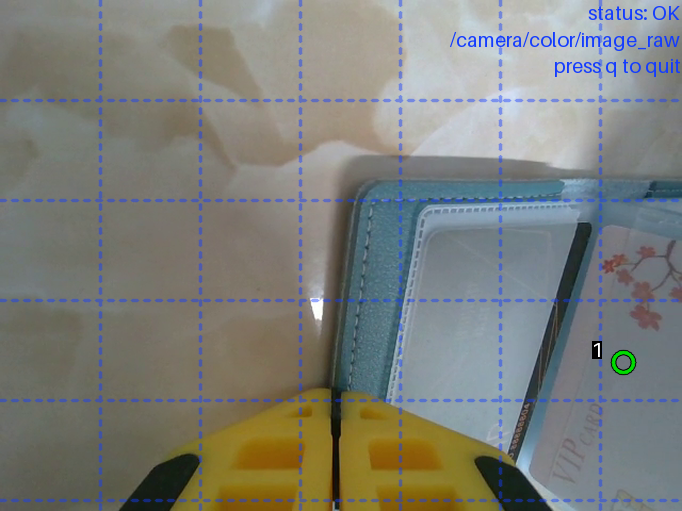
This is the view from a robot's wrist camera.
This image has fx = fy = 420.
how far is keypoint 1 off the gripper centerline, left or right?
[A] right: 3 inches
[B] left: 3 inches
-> A
